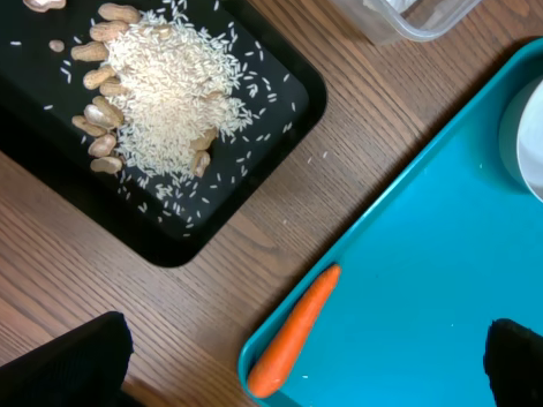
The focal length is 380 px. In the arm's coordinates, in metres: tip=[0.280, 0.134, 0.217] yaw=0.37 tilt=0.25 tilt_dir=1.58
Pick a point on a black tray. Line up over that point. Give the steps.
Black tray: at (4, 78)
Spot straight below the gripper: (283, 181)
Gap right in the image ≈ -0.208 m
Gap up in the image ≈ 0.080 m
Image right, in the arm's axes = (cos(yaw), sin(yaw)) = (cos(0.37), sin(0.37)) = (0.932, 0.362)
Image up, in the arm's axes = (-sin(yaw), cos(yaw)) = (-0.362, 0.932)
Move = gap right * image right + gap up * image up = -0.208 * (0.932, 0.362) + 0.080 * (-0.362, 0.932) = (-0.223, -0.001) m
Goal = tip + move = (0.280, 0.134) + (-0.223, -0.001) = (0.057, 0.133) m
Distance to move = sqrt((-0.223)^2 + (-0.001)^2) = 0.223 m
Lined up before the move (within 0.02 m)? 0.223 >= 0.02, so no
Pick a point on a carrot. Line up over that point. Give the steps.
Carrot: at (270, 371)
Spot straight below the gripper: (283, 181)
Gap right in the image ≈ -0.013 m
Gap up in the image ≈ -0.160 m
Image right, in the arm's axes = (cos(yaw), sin(yaw)) = (cos(0.37), sin(0.37)) = (0.932, 0.362)
Image up, in the arm's axes = (-sin(yaw), cos(yaw)) = (-0.362, 0.932)
Move = gap right * image right + gap up * image up = -0.013 * (0.932, 0.362) + (-0.160) * (-0.362, 0.932) = (0.046, -0.154) m
Goal = tip + move = (0.280, 0.134) + (0.046, -0.154) = (0.326, -0.020) m
Distance to move = sqrt(0.046^2 + (-0.154)^2) = 0.161 m
Lined up before the move (within 0.02 m)? 0.161 >= 0.02, so no
